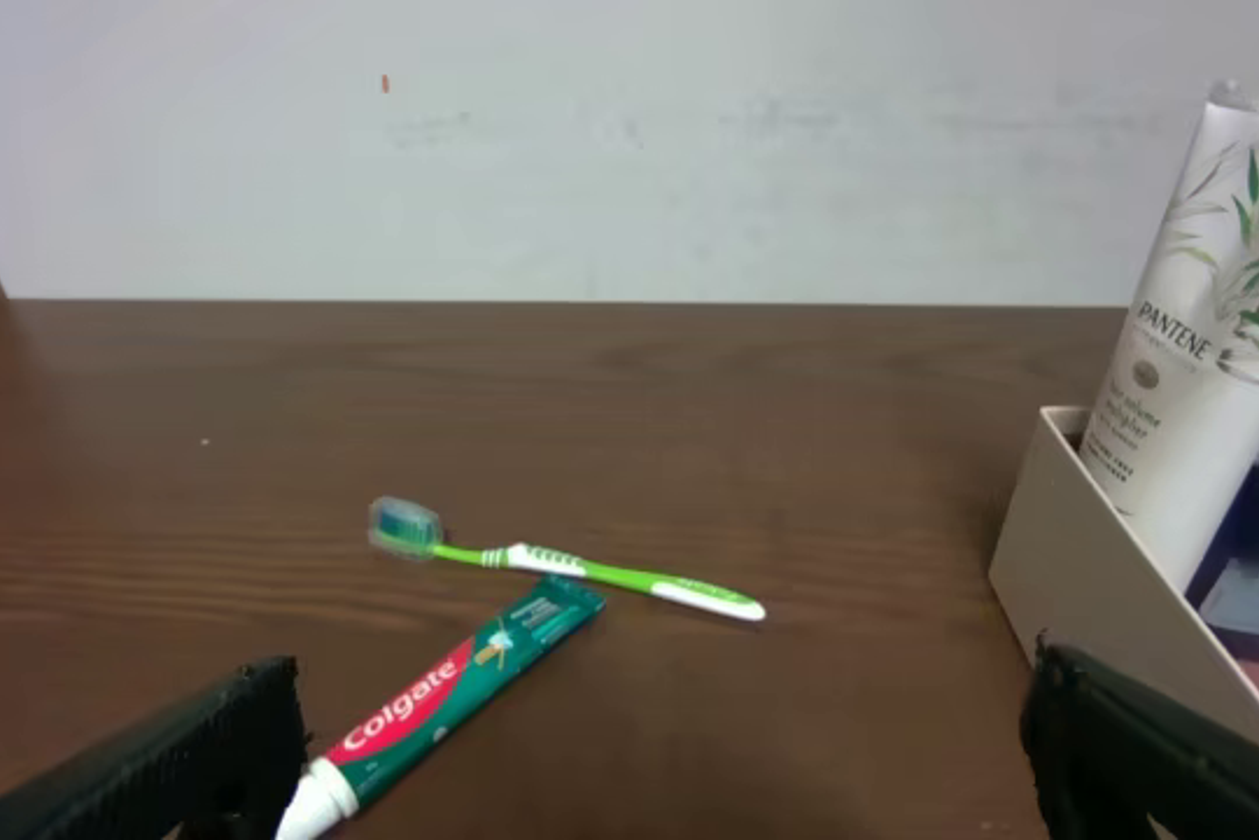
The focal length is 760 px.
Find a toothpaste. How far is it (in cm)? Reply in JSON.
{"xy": [346, 780], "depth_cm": 24.6}
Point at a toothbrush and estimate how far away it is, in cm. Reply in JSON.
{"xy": [402, 523], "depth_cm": 35.6}
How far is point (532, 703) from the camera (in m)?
0.29
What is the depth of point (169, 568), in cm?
35.8
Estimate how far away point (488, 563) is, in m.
0.35
